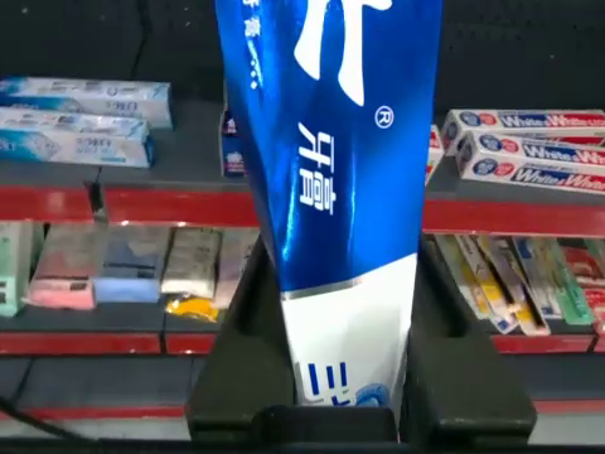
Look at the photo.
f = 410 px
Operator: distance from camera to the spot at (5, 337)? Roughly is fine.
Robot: 74 cm
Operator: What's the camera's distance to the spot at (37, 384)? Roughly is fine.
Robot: 106 cm
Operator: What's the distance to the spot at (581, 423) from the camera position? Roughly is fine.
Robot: 124 cm
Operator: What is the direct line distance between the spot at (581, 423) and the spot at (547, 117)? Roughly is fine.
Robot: 115 cm
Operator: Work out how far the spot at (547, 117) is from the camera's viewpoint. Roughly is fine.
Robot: 51 cm
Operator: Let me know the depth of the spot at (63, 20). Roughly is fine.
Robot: 60 cm
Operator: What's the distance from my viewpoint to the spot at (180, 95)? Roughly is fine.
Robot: 52 cm
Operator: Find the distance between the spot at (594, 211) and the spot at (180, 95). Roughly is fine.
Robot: 52 cm
